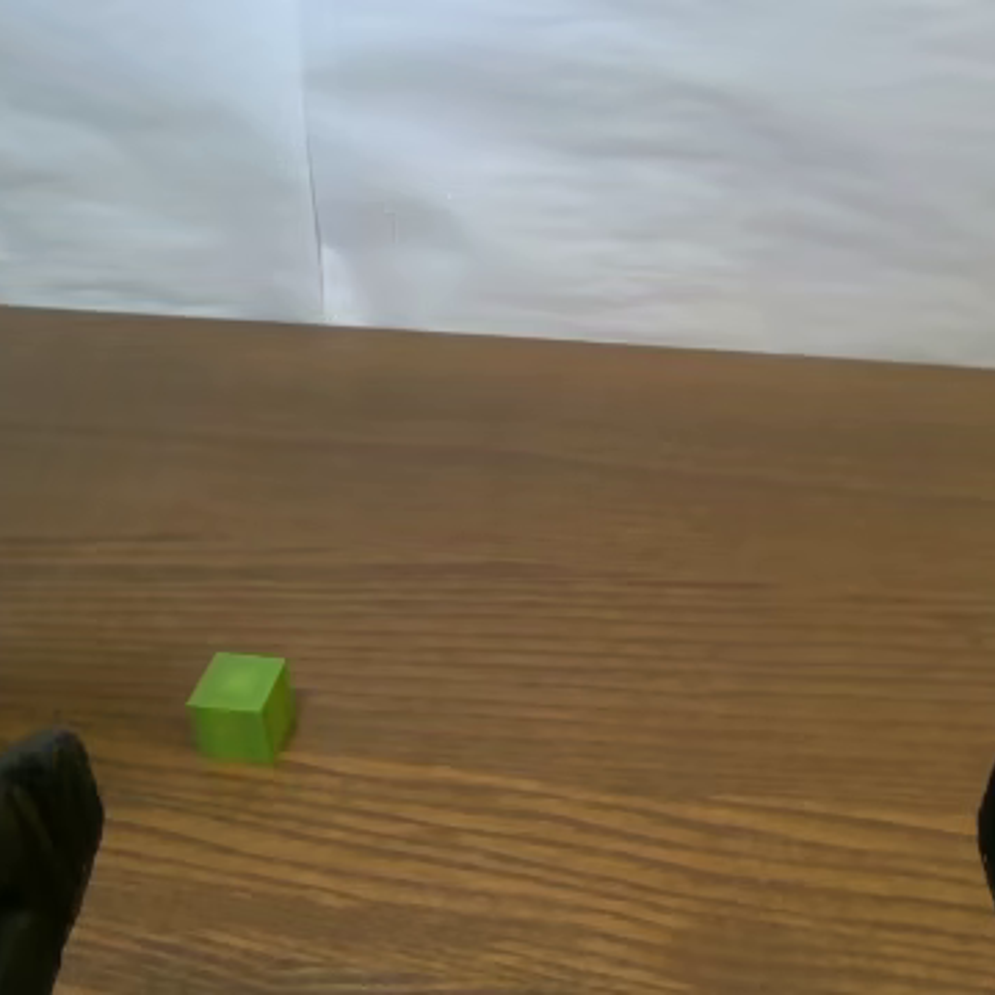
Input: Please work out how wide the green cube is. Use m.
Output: Best guess: 0.034 metres.
